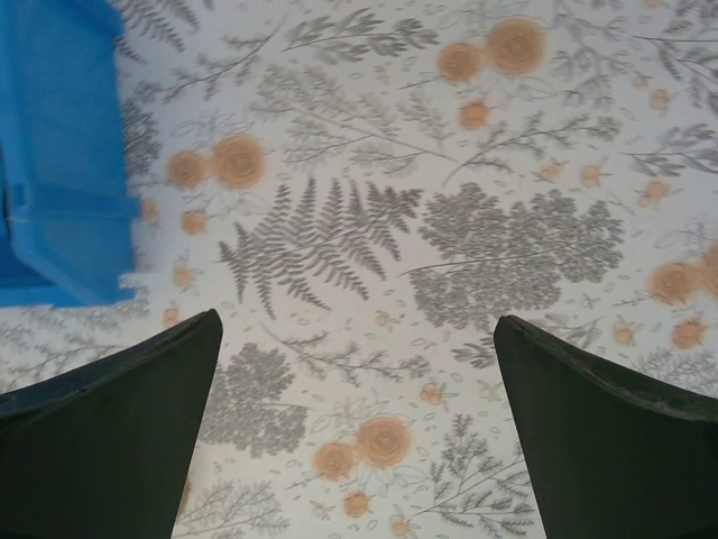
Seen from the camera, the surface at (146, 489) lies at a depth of 4.0 inches.
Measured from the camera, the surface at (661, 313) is 12.4 inches away.
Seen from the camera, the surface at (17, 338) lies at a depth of 13.8 inches.
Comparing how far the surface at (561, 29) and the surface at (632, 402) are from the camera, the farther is the surface at (561, 29).
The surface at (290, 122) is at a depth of 12.8 inches.
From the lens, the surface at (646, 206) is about 12.2 inches away.
